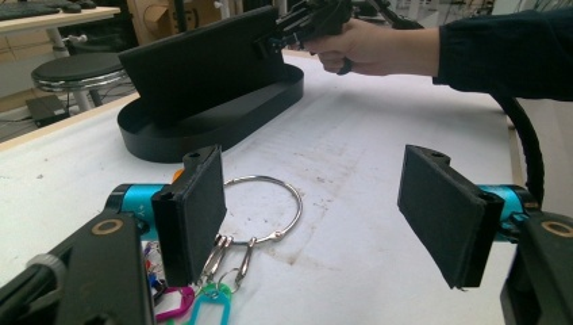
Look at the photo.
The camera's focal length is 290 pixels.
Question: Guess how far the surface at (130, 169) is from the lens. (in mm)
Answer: ~303 mm.

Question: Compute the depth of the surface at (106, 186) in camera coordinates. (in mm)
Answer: ~282 mm.

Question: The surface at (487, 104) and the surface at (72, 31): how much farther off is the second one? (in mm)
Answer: ~1325 mm.

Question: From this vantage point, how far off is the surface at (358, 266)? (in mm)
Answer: ~206 mm.

